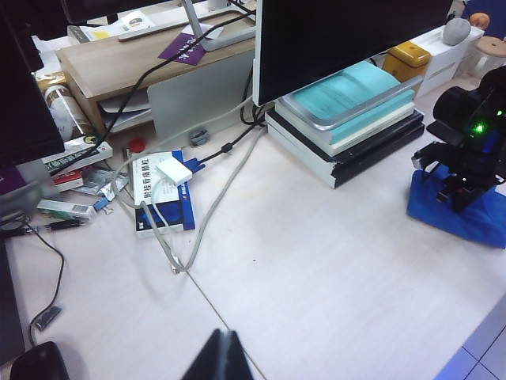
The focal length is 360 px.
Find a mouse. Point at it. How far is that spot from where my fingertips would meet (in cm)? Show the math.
Where the fingertips would meet: at (224, 335), depth ≈ 9.5 cm
Mouse: at (41, 363), depth ≈ 45.3 cm
Forward = object depth - fingertip depth = 45.3 - 9.5 = 35.8 cm
Right of the fingertips ≈ -26.6 cm
Down from the fingertips ≈ 18.0 cm
Total distance = sqrt(forward^2 + right^2 + down^2) = sqrt(35.8^2 + (-26.6)^2 + 18.0^2) = 48.1 cm
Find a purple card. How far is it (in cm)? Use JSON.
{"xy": [192, 57], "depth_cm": 76.0}
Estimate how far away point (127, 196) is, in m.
0.675
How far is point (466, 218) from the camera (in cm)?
65.8
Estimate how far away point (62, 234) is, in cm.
61.6
